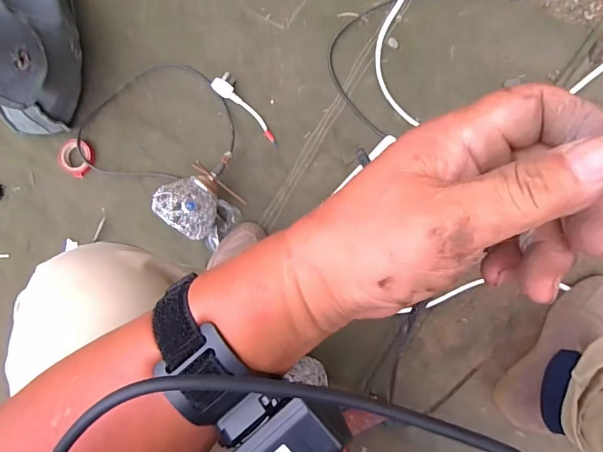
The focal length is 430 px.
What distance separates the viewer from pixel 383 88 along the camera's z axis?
70.6 centimetres

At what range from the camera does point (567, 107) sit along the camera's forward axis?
0.559 ft

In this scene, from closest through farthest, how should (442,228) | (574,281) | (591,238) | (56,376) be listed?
(442,228) → (591,238) → (56,376) → (574,281)

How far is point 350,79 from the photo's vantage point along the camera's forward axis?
71.4cm

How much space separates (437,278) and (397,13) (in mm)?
672

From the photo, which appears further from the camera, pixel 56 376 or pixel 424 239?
pixel 56 376

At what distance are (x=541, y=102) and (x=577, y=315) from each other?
1.985ft

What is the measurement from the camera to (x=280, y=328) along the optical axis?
0.639ft

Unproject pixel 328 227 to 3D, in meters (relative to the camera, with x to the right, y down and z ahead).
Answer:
(0.011, 0.001, 0.181)

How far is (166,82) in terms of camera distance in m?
0.733

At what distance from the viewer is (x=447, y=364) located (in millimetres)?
698

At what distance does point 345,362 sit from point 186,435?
1.744 feet

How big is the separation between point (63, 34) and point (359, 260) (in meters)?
0.706

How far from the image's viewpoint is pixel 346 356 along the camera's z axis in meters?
0.709

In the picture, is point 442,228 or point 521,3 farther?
point 521,3

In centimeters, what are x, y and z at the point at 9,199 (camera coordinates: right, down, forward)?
(-53.1, -4.7, 74.9)

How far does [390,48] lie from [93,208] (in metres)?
0.579

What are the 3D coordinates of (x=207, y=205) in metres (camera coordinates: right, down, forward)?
(-0.150, -0.033, 0.671)

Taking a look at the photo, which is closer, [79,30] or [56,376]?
[56,376]

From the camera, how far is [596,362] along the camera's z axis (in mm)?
506

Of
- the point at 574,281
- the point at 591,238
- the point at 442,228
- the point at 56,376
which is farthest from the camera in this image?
the point at 574,281

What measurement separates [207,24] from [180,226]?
0.368 metres

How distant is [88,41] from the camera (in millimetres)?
736
